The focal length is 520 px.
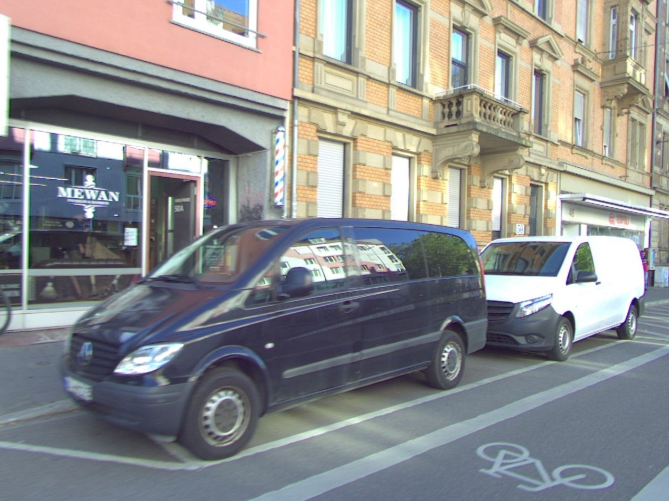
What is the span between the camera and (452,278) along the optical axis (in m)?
6.15

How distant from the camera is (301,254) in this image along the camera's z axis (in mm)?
5659

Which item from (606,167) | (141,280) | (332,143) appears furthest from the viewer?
(606,167)

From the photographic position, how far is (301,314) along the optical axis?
4.38 m

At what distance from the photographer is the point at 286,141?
9.99 meters

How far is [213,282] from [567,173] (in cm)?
1852

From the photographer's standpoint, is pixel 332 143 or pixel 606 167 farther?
pixel 606 167

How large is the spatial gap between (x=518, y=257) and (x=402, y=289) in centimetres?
452

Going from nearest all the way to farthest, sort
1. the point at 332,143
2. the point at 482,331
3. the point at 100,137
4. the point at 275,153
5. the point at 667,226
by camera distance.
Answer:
1. the point at 482,331
2. the point at 100,137
3. the point at 275,153
4. the point at 332,143
5. the point at 667,226

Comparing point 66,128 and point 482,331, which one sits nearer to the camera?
point 482,331

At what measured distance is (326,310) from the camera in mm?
4641

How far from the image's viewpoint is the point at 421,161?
13554mm

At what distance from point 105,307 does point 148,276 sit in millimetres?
730

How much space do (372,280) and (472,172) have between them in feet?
35.9

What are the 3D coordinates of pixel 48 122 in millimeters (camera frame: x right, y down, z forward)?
(-4548, -1962, 7872)

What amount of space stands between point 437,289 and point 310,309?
6.24ft

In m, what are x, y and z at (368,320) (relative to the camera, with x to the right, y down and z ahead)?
(0.31, 0.63, 4.97)

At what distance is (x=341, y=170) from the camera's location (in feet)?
38.7

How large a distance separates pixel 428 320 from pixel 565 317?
3.32m

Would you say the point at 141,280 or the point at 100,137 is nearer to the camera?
the point at 141,280

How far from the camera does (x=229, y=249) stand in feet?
15.1

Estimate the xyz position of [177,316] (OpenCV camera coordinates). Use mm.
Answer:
(-1169, 471, 3776)

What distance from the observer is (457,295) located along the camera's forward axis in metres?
6.33
